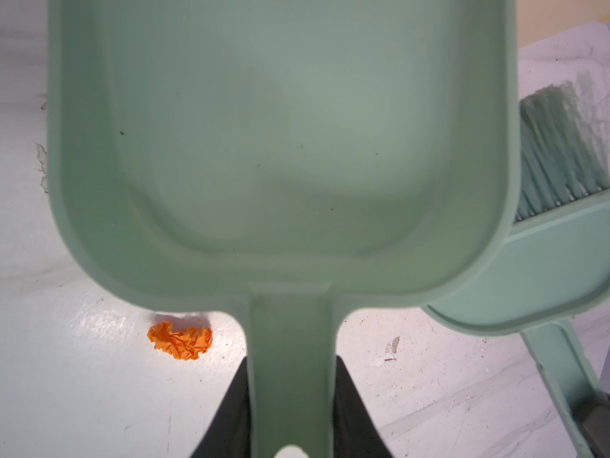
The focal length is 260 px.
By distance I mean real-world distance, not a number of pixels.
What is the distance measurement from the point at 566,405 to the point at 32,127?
1.117 feet

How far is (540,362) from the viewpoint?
0.484ft

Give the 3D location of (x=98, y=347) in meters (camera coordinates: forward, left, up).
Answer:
(0.179, 0.148, -0.079)

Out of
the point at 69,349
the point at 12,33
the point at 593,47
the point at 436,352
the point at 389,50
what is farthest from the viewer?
the point at 593,47

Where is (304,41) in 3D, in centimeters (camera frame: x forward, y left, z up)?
(9.3, 0.0, 6.4)

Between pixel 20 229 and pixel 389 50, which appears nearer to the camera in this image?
pixel 389 50

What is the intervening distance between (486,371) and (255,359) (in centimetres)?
44.5

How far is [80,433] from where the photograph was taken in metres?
0.18

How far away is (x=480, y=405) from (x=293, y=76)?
19.13 inches

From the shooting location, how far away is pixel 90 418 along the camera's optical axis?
0.18m

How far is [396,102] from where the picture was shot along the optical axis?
97mm

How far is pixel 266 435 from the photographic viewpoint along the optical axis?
0.235ft

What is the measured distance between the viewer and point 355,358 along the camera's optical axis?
0.28 meters

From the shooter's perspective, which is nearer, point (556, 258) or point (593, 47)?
point (556, 258)

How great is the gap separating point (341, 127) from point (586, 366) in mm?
175

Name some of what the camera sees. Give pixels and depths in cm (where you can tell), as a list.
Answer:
- mint-green dustpan [278,138]
- orange scrap [180,340]: 19.1 cm

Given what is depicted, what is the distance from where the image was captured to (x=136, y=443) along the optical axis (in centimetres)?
19.6

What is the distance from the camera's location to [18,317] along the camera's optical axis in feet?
0.52
